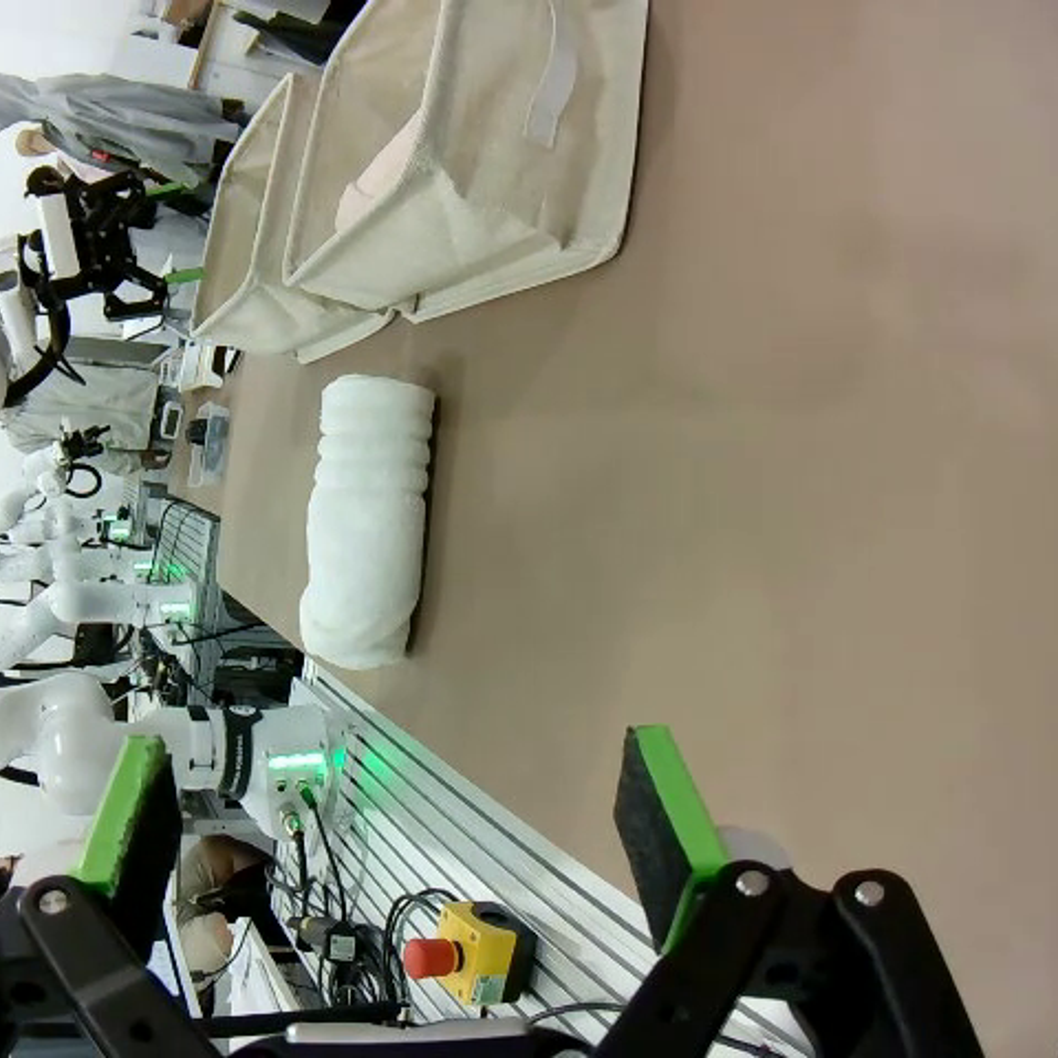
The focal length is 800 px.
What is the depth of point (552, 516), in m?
0.453
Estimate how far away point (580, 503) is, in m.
0.430
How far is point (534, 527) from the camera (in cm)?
46.6
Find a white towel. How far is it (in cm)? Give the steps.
Location: (366, 516)
Endpoints: (356, 669), (377, 375)
Apparent span = sqrt((377 - 356)**2 + (669 - 375)**2) = 295 px
Physical span ~ 21.2 cm
Depth = focal length * physical span / apparent span = 800 * 21.2 / 295 = 57.5 cm
